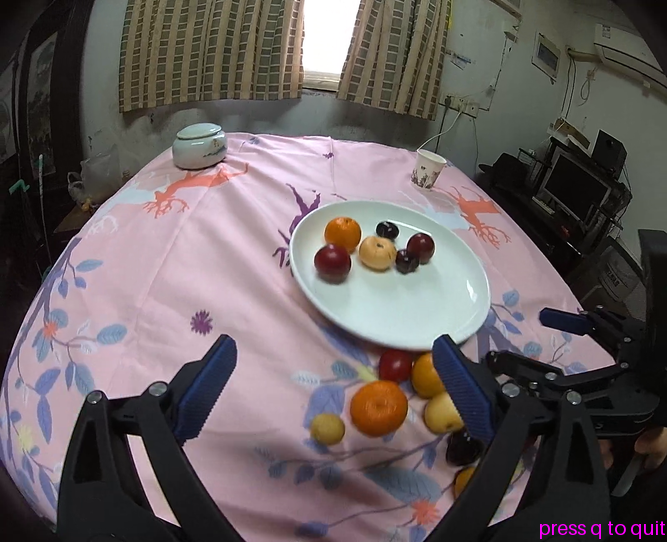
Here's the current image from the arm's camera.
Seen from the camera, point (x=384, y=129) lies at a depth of 112cm.
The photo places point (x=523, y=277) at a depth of 35cm.
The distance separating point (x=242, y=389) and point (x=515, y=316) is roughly 35cm.
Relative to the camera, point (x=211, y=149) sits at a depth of 47cm.
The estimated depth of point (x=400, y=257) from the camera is 31cm.
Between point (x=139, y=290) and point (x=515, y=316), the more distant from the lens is point (x=515, y=316).
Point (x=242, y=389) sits 19cm from the camera.
